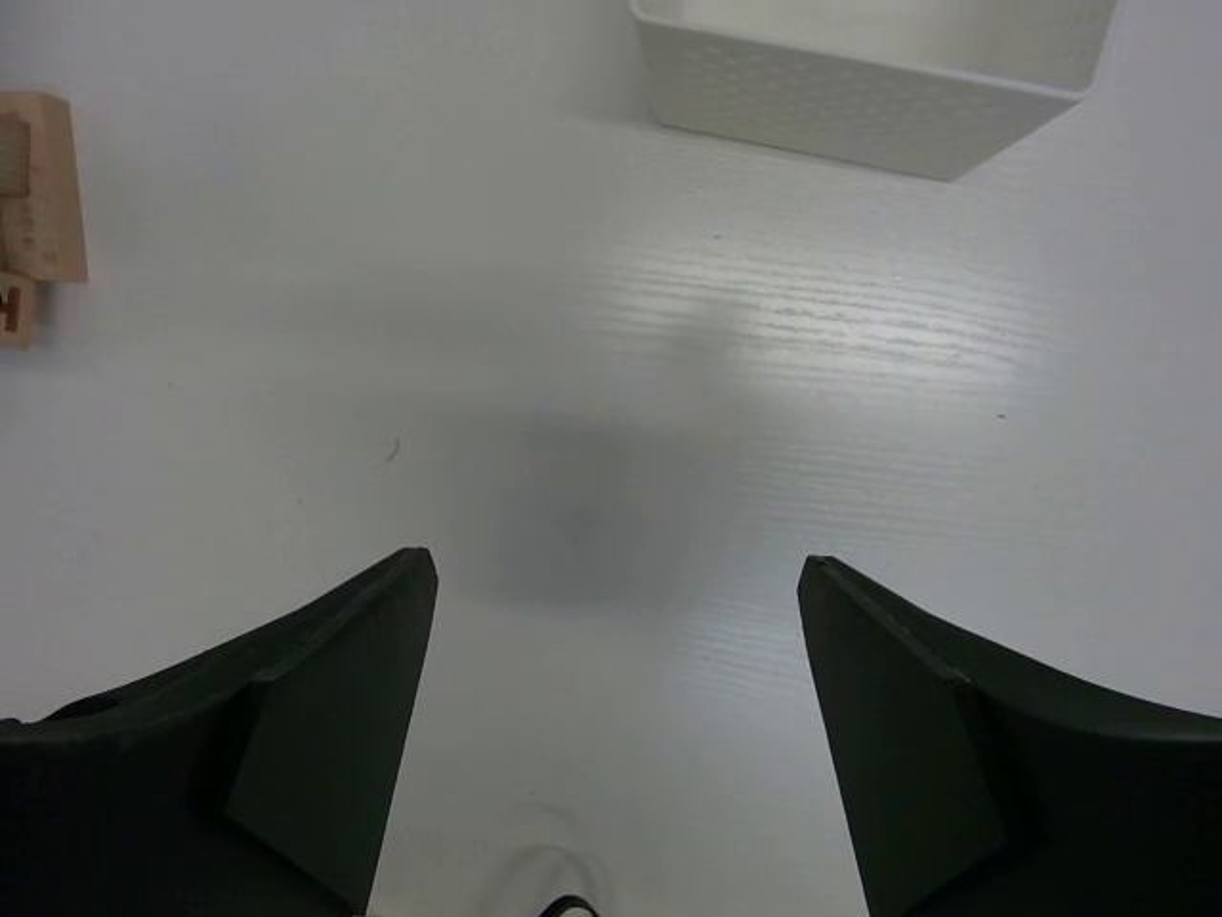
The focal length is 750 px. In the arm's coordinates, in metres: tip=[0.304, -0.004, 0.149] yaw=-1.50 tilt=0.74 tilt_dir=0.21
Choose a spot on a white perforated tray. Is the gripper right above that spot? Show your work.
White perforated tray: pixel (923, 86)
Spot straight below the gripper: (663, 468)
Gap right in the picture ≈ 0.075 m
Gap up in the picture ≈ 0.116 m
Picture right, in the arm's axes = (cos(yaw), sin(yaw)) = (cos(-1.50), sin(-1.50)) = (0.071, -0.997)
Picture up, in the arm's axes = (-sin(yaw), cos(yaw)) = (0.997, 0.071)
Move = gap right × picture right + gap up × picture up = 0.075 × (0.071, -0.997) + 0.116 × (0.997, 0.071) = (0.121, -0.067) m
New position = tip + move = (0.304, -0.004) + (0.121, -0.067) = (0.425, -0.071) m
Length of the move = √(0.121² + (-0.067)²) = 0.138 m
Lined up (within 0.02 m)? 0.138 ≥ 0.02, so no
